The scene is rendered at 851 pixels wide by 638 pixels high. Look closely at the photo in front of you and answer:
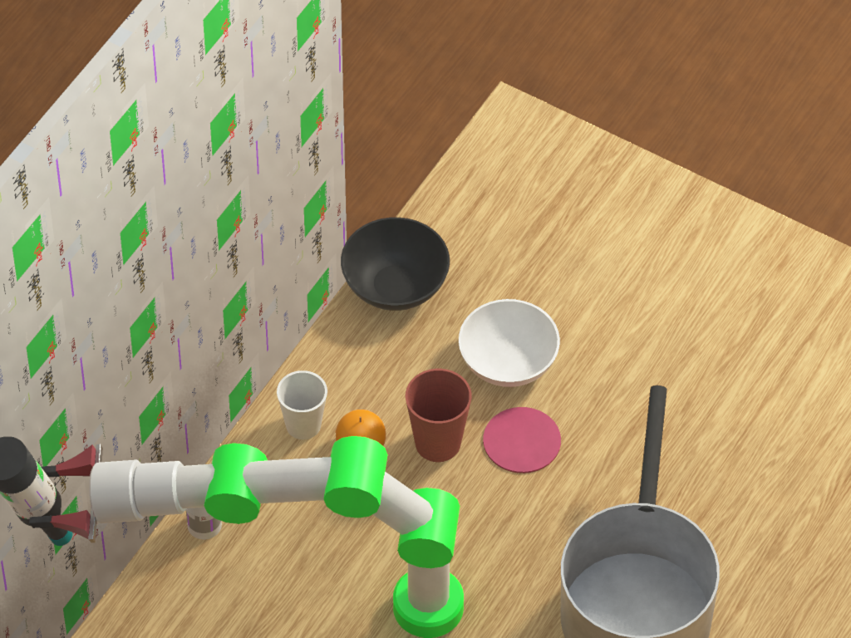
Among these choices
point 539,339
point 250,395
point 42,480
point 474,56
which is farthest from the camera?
point 474,56

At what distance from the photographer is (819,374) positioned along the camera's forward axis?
205.94 inches

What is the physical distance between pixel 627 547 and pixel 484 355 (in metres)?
0.362

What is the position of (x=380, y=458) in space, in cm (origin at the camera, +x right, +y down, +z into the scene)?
(-5.5, 17.0, 477.7)

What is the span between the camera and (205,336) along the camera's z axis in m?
5.729

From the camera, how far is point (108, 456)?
559.9 cm

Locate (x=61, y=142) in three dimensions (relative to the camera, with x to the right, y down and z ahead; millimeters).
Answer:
(-463, -225, 4977)

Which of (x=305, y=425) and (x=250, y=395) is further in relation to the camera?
(x=250, y=395)

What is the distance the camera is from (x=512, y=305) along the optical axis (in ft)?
17.208

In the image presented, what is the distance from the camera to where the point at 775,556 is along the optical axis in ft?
16.614

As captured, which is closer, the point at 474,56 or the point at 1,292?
the point at 1,292

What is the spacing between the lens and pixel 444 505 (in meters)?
4.843

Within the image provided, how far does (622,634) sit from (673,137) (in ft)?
5.589

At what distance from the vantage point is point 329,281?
609.9 centimetres

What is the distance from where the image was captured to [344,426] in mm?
5113

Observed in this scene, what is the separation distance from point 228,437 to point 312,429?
115 millimetres

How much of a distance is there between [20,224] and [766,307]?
1.034 m
